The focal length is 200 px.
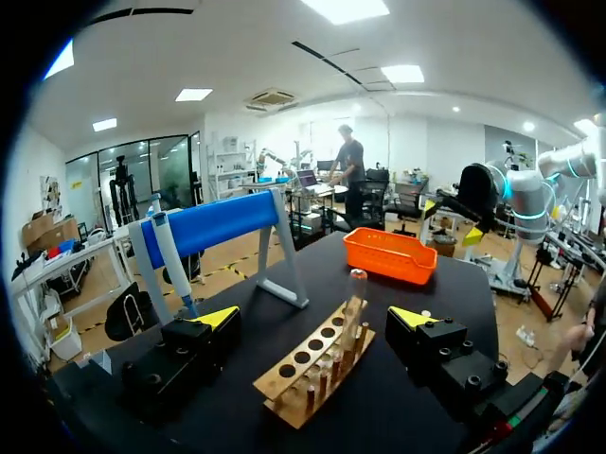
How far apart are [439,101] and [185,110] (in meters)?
5.309

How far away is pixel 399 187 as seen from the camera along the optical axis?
3.700m

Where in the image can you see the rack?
[317,363]

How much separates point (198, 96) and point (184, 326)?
4130 mm

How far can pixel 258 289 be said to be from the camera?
20.47 inches

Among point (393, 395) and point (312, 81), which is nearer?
point (393, 395)

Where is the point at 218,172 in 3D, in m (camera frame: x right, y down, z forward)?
(-2.137, -1.456, 4.021)

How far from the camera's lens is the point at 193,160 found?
4.742m

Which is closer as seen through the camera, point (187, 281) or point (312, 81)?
point (187, 281)

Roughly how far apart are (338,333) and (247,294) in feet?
1.002

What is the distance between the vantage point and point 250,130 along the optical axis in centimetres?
453.8

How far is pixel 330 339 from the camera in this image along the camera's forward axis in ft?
0.881

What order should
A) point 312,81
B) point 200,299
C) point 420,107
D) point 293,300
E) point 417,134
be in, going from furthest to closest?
1. point 417,134
2. point 420,107
3. point 312,81
4. point 200,299
5. point 293,300

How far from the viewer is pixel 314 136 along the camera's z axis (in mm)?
5606

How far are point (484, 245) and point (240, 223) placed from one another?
3.666 metres

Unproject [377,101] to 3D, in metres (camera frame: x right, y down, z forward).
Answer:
(1.375, -2.900, 3.432)

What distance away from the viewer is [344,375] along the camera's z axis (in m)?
0.269

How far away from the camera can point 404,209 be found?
2.355m
